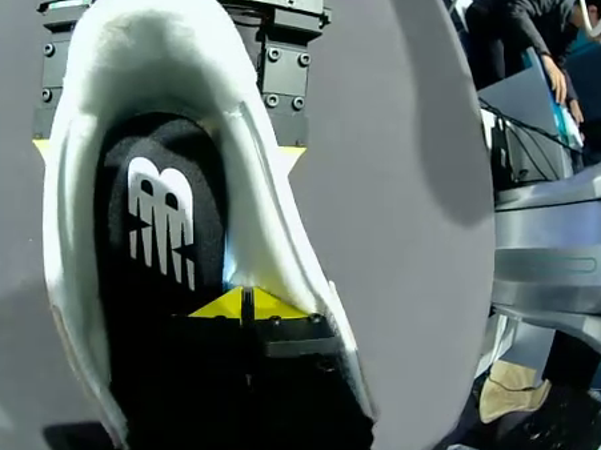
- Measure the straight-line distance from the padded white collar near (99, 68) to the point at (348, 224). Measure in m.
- 0.173 metres
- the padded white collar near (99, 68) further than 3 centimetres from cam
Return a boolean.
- True
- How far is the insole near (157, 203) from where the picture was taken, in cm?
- 10.6 centimetres
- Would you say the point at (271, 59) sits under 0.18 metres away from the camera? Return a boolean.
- True
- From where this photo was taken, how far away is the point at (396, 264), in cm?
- 21.5 centimetres
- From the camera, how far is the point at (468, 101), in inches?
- 10.6 inches
